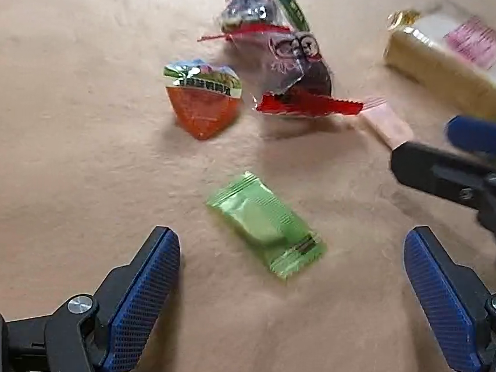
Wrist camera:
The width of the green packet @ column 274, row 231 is 2.2 centimeters.
